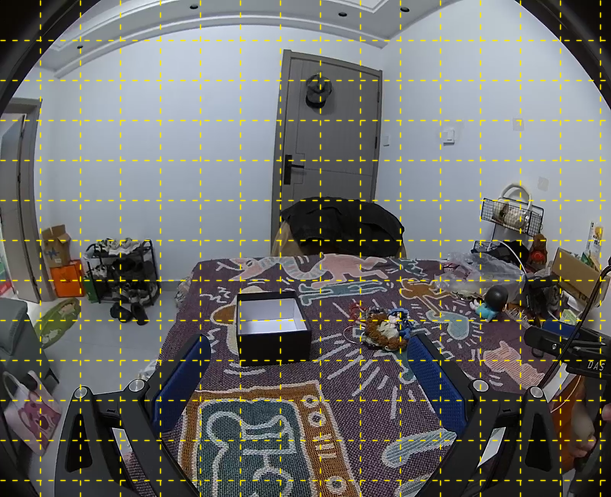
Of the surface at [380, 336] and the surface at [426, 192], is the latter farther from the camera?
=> yes
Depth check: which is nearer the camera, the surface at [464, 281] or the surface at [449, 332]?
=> the surface at [449, 332]
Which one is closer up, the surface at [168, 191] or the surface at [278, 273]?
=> the surface at [278, 273]
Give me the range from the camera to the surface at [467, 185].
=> about 979 millimetres
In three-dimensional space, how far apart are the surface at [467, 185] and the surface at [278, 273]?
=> about 1082 millimetres
